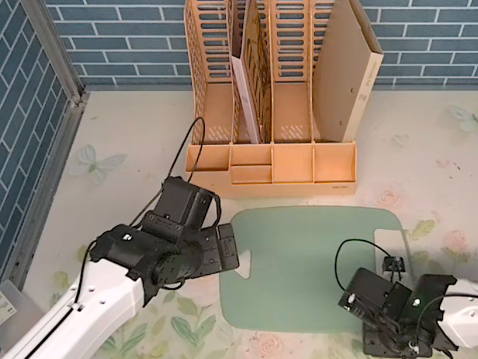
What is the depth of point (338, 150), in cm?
101.7
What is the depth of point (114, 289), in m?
0.519
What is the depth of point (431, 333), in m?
0.608
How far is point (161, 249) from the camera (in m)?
0.567
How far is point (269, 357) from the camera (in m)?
0.849
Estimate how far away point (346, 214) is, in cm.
102.3
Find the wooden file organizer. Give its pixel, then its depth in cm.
(253, 95), 95.2 cm
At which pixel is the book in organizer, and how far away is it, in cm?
(250, 71), 91.1 cm
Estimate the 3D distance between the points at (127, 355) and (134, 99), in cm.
59.0
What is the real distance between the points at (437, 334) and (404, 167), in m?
0.531
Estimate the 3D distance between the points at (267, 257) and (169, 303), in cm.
18.9
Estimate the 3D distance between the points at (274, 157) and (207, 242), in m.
0.302
